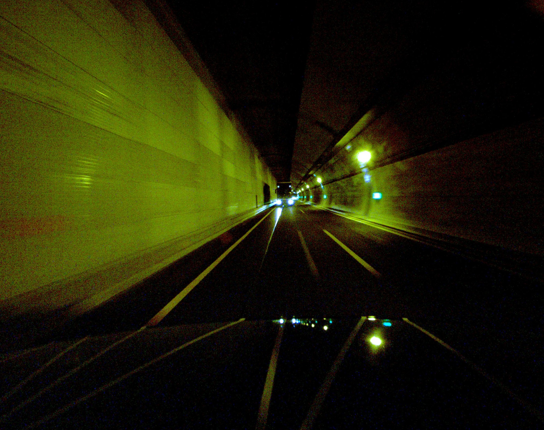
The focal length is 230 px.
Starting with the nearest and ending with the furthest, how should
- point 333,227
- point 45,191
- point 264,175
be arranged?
point 45,191 → point 333,227 → point 264,175

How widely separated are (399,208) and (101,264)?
1164 cm

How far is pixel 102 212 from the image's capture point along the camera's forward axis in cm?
500

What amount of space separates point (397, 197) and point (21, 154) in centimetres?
1287

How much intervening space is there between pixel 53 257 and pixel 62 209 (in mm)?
778

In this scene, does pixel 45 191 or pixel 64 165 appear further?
pixel 64 165

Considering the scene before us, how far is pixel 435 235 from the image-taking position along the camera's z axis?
8.09 metres

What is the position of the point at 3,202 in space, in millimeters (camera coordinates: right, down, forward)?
(-3546, -177, 3337)

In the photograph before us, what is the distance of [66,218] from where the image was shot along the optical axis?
421cm

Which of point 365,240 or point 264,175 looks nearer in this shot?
point 365,240

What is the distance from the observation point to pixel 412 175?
9851 millimetres

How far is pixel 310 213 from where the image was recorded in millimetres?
21363

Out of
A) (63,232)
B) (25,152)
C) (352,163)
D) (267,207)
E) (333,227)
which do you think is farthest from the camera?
(267,207)

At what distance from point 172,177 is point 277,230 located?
221 inches

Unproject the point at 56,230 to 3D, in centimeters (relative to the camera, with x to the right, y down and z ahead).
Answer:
(-346, 24, 404)

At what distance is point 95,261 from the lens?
482 cm

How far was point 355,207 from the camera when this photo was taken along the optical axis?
18574 millimetres

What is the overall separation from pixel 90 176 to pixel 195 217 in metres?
5.21

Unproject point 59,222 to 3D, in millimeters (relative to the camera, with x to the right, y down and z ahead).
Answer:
(-3462, 103, 4087)

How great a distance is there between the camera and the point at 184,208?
882 centimetres

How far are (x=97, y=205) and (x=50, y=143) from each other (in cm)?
133

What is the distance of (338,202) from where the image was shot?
25.2 m

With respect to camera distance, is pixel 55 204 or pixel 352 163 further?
pixel 352 163
